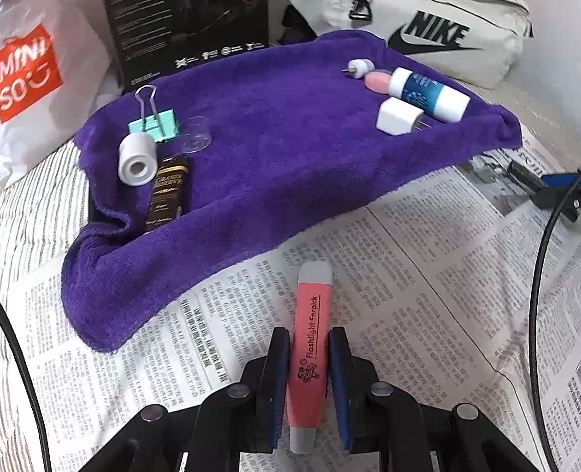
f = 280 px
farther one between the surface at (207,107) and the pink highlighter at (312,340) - The surface at (207,107)
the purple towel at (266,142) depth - 20.6cm
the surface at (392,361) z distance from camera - 11.6cm
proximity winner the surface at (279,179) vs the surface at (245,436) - The surface at (245,436)
